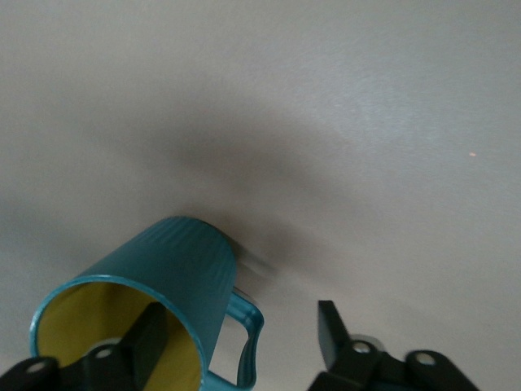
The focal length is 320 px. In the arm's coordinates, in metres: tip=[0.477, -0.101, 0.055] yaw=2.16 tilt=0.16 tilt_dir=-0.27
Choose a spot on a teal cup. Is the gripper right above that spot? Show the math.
Teal cup: at (177, 265)
Where the gripper would land: (256, 264)
Offset right in the image ~ -0.032 m
Offset up in the image ~ 0.025 m
Image right, in the arm's axes = (cos(yaw), sin(yaw)) = (cos(2.16), sin(2.16)) = (-0.556, 0.831)
Image up, in the arm's axes = (-sin(yaw), cos(yaw)) = (-0.831, -0.556)
Move = offset right * image right + offset up * image up = -0.032 * (-0.556, 0.831) + 0.025 * (-0.831, -0.556) = (-0.003, -0.040) m
Goal = tip + move = (0.477, -0.101) + (-0.003, -0.040) = (0.474, -0.141) m
Distance to move = sqrt((-0.003)**2 + (-0.040)**2) = 0.040 m
Lined up (within 0.02 m)? 0.040 >= 0.02, so no
